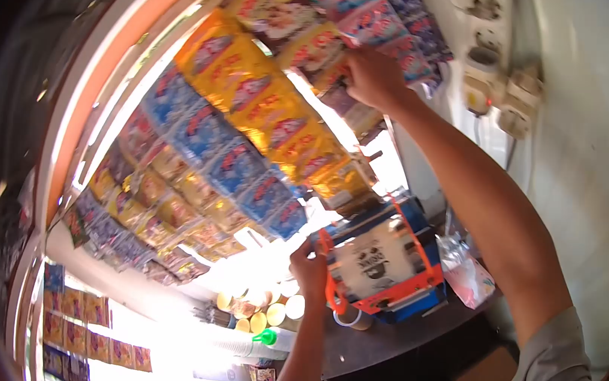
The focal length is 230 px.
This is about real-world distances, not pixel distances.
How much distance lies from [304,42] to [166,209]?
39.8 cm

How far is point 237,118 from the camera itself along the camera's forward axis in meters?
0.326

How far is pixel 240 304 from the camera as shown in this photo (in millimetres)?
803

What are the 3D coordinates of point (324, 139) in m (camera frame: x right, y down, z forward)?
(0.032, -0.083, 0.373)

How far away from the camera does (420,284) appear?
40.6 centimetres

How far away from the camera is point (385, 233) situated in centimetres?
31.0

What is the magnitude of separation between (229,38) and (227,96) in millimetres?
85

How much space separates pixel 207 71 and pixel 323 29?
0.565ft

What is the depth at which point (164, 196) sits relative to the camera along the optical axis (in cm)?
39.7

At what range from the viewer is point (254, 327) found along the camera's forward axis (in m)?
0.750

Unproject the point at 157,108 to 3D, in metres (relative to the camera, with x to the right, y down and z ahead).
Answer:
(-0.232, -0.131, 0.293)

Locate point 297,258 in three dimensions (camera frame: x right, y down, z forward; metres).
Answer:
(-0.013, 0.116, 0.386)

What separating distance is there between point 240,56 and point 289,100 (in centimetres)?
10.0

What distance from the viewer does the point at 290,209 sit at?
49.0 cm

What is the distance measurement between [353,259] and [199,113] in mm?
316

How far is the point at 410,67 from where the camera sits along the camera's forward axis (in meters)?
0.337

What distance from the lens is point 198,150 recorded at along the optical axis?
340mm

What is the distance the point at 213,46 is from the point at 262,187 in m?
0.262
